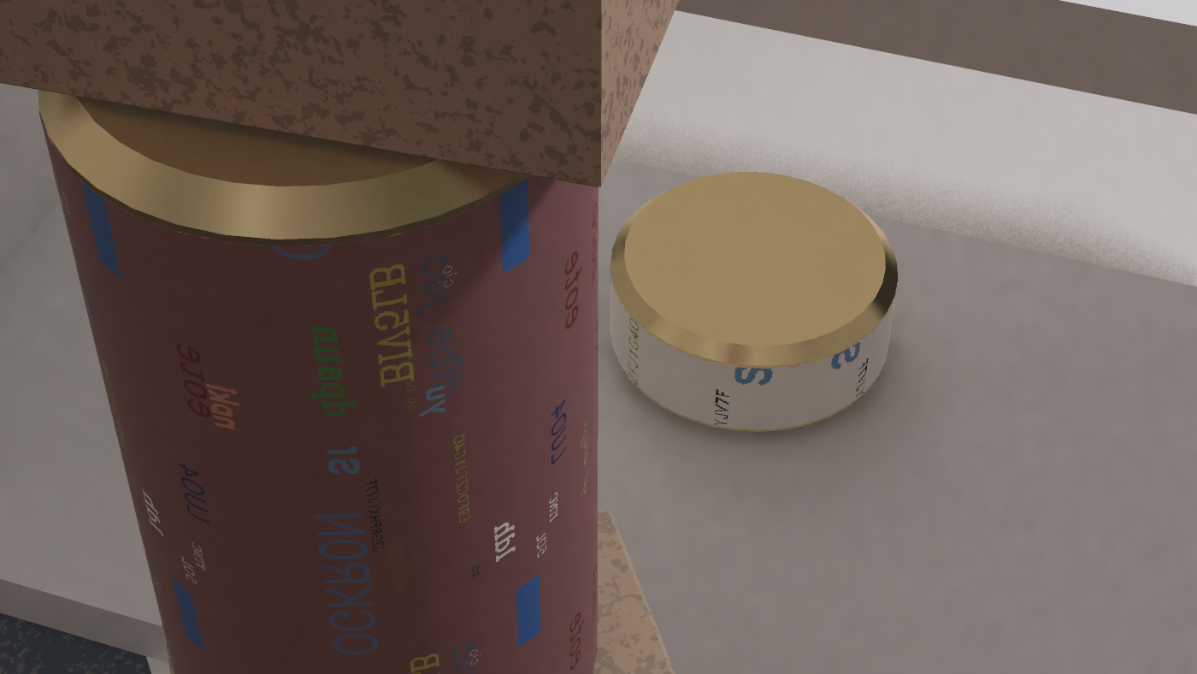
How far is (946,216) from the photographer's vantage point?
0.683m

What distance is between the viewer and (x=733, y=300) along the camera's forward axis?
57.7 cm

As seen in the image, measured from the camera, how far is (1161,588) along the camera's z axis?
54.6cm

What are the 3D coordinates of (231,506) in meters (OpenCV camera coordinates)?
(-0.045, 0.021, 0.248)

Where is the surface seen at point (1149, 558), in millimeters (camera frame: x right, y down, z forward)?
(152, 61, 554)

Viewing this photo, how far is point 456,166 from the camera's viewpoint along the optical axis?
21.9 centimetres

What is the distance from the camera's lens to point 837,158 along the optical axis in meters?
0.705

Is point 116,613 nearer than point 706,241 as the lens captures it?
Yes

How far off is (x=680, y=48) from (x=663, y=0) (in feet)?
1.736

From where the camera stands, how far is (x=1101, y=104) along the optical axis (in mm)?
728

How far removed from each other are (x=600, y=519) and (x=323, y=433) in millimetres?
113

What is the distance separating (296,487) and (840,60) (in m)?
0.534

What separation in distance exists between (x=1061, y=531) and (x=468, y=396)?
35.6 cm

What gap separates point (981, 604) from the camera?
0.542 meters

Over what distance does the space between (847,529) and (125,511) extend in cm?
20.3

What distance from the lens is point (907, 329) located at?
619 millimetres

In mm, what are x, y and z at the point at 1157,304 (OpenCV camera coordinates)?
(175, -10, 628)

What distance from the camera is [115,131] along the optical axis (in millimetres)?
222

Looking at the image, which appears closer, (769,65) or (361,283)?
(361,283)

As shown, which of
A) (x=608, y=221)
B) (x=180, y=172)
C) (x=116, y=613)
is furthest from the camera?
(x=608, y=221)

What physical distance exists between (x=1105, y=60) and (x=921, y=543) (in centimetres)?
25.6

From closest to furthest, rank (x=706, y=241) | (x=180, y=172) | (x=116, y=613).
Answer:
(x=180, y=172)
(x=116, y=613)
(x=706, y=241)
